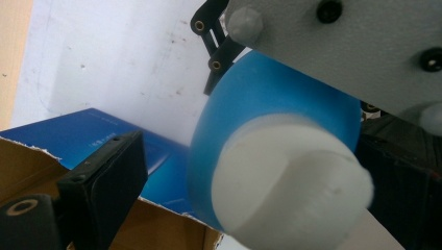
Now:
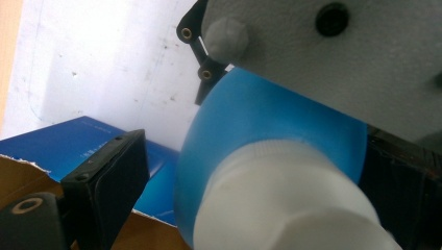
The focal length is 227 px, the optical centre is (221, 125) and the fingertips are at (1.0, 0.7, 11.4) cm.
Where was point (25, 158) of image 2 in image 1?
[37, 146]
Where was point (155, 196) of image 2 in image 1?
[162, 185]
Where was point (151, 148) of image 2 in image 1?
[157, 141]
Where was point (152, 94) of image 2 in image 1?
[159, 87]
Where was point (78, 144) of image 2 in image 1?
[86, 134]
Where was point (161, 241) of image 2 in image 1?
[165, 231]
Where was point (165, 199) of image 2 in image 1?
[171, 188]
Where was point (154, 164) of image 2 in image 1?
[157, 158]
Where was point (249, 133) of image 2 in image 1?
[258, 108]
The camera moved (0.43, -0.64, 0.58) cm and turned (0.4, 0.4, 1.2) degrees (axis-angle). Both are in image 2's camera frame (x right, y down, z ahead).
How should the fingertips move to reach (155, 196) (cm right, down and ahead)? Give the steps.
In image 1: (162, 185)
Lens distortion: small
Without the rotation = (162, 185) rotated by (-0.4, -0.4, -1.2) degrees = (161, 188)
Parallax in y = 188 − 196 = -8 px, too small to triangulate
Depth by eye ≈ 24.6 cm
Right of the camera = (x − centre x) × depth ÷ focal length = (155 − 221) × 24.6 ÷ 227 = -7.2 cm
Down from the camera = (y − centre y) × depth ÷ focal length = (196 − 125) × 24.6 ÷ 227 = 7.7 cm
From the fingertips = (right, down, depth) − fingertips = (-7.2, 7.7, 24.6) − (1.0, 0.7, 11.4) = (-8.2, 7.0, 13.2) cm
Would the fingertips close on that exact spot? no
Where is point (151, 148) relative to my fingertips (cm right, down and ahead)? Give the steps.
In image 1: (157, 141)
Lens distortion: small
Without the rotation = (157, 141) rotated by (-0.4, -0.4, -1.2) degrees = (156, 144)
Parallax in x = 156 − 151 = 5 px, too small to triangulate
Depth by eye ≈ 34.5 cm
Right of the camera = (x − centre x) × depth ÷ focal length = (151 − 221) × 34.5 ÷ 227 = -10.6 cm
Down from the camera = (y − centre y) × depth ÷ focal length = (148 − 125) × 34.5 ÷ 227 = 3.5 cm
From the fingertips = (right, down, depth) − fingertips = (-10.6, 3.5, 34.5) − (1.0, 0.7, 11.4) = (-11.6, 2.8, 23.1) cm
Would the fingertips close on that exact spot? no
